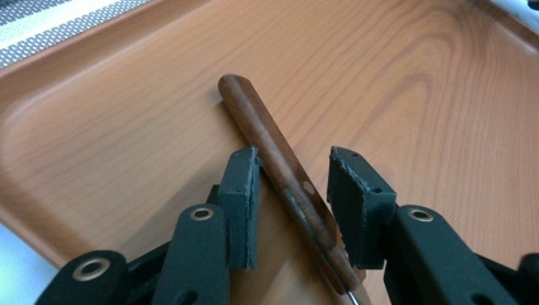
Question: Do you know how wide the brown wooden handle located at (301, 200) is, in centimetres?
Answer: 1.2 cm

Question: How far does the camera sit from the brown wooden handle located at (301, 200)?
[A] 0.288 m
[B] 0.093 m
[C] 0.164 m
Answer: [B]

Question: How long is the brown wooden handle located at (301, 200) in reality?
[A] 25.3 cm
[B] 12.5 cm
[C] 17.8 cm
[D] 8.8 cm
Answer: [D]

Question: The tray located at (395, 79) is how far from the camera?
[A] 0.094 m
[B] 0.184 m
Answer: [B]

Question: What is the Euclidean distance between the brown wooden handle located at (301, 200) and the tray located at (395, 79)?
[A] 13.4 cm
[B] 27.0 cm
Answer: [A]

